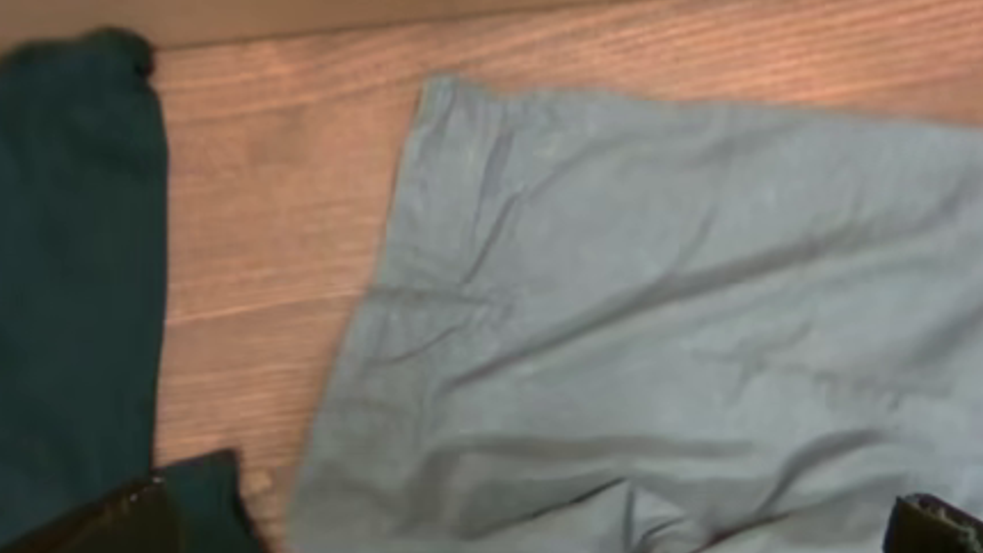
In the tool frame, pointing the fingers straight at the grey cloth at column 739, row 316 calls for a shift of 117 millimeters right and 146 millimeters down.
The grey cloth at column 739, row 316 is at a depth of 427 millimeters.
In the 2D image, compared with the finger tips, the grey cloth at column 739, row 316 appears higher.
